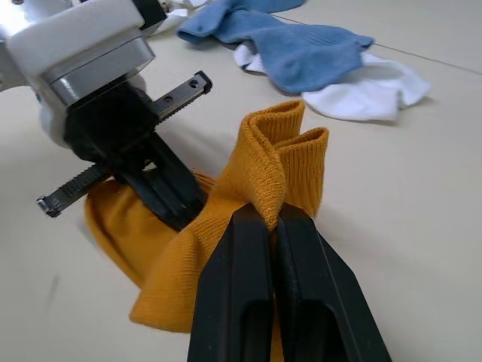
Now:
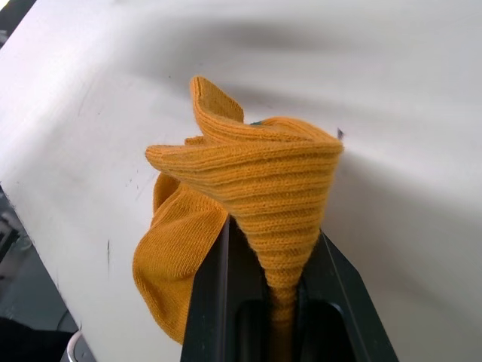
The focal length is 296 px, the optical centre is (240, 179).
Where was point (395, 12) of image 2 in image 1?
[377, 170]
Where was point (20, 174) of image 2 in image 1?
out of view
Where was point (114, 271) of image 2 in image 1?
[54, 320]
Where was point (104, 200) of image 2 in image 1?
[65, 235]
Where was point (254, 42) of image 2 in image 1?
hidden
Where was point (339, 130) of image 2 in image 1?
hidden
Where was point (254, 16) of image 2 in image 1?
hidden
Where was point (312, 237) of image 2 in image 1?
on the gripper
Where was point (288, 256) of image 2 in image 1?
moved
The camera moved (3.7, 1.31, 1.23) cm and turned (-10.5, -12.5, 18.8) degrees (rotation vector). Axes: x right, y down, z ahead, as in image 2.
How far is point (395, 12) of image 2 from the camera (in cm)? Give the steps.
In image 1: (377, 170)
Lens distortion: small
With the camera's turn undone = (377, 170) rotated by (10.5, 12.5, -18.8) degrees = (450, 46)
Parallax in x = 450 - 395 = 55 px
Pixels from centre = 450 - 240 = 210 px
Depth = (focal length * move right - pixels from centre * move ahead) / parallax = (296 * 3.7 - 210 * 1.23) / 55 = (1095.2 - 258.3) / 55 = 836.9 / 55 = 15.2 cm
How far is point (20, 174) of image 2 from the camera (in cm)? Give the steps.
In image 1: out of view, so can't triangulate
Depth ≈ 29.3 cm
